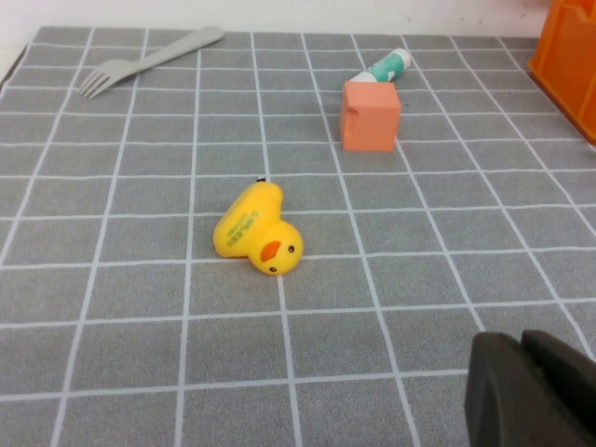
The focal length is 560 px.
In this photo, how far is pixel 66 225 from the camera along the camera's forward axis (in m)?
0.34

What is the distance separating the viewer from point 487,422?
0.323 ft

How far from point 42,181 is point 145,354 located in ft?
0.54

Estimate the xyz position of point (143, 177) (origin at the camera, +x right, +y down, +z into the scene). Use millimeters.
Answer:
(-103, -37, 387)

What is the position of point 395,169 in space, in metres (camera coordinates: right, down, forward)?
(0.073, -0.045, 0.410)

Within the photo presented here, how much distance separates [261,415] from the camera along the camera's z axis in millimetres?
258

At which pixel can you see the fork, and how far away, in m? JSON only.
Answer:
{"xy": [148, 62], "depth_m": 0.511}

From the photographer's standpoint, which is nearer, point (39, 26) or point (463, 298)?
point (463, 298)

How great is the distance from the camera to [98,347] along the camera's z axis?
28.0 cm

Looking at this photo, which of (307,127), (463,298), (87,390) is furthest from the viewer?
(307,127)

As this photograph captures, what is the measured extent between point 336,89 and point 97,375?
32.6 centimetres

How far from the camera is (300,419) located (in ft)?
0.84

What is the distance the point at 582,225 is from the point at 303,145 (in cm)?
20.0

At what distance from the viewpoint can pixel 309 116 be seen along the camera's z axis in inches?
18.11

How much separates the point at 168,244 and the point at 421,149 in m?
0.21

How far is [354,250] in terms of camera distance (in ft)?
1.13

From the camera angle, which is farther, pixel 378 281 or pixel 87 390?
pixel 378 281

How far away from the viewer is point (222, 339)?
28.8 centimetres
